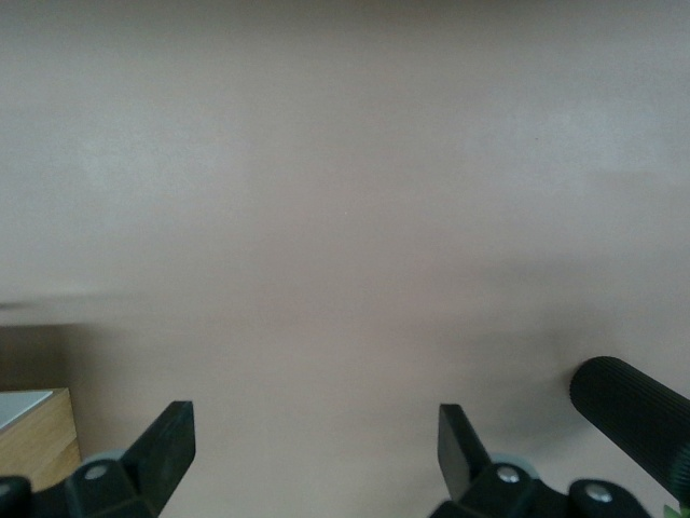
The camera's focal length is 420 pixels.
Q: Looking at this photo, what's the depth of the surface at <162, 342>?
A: Roughly 56.8 centimeters.
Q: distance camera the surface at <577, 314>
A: Roughly 57.9 centimeters.
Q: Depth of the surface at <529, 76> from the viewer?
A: Roughly 52.7 centimeters.
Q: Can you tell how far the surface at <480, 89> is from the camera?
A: Roughly 52.8 centimeters.
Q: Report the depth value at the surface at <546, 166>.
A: Roughly 54.6 centimeters.
